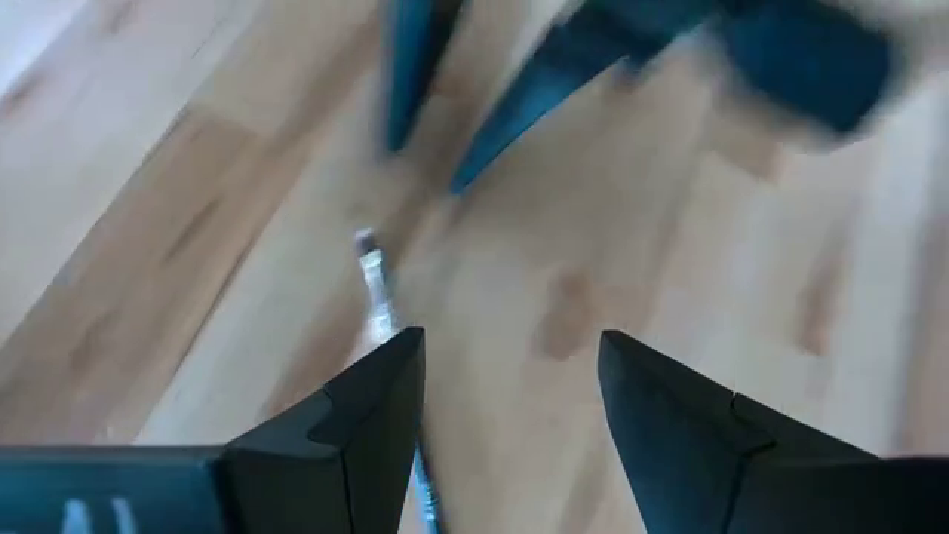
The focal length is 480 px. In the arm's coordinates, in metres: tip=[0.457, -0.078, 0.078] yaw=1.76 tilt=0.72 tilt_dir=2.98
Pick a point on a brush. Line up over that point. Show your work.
Brush: pixel (377, 289)
Going straight down, the gripper lands at: (456, 382)
Gap right in the picture ≈ -0.030 m
Gap up in the picture ≈ 0.031 m
Picture right, in the arm's axes = (cos(yaw), sin(yaw)) = (cos(1.76), sin(1.76)) = (-0.188, 0.982)
Picture up, in the arm's axes = (-sin(yaw), cos(yaw)) = (-0.982, -0.188)
Move = gap right × picture right + gap up × picture up = -0.030 × (-0.188, 0.982) + 0.031 × (-0.982, -0.188) = (-0.025, -0.035) m
Target = tip + move = (0.457, -0.078) + (-0.025, -0.035) = (0.432, -0.113) m
Length of the move = √((-0.025)² + (-0.035)²) = 0.043 m
Lined up before moving (within 0.02 m)? 0.043 ≥ 0.02, so no
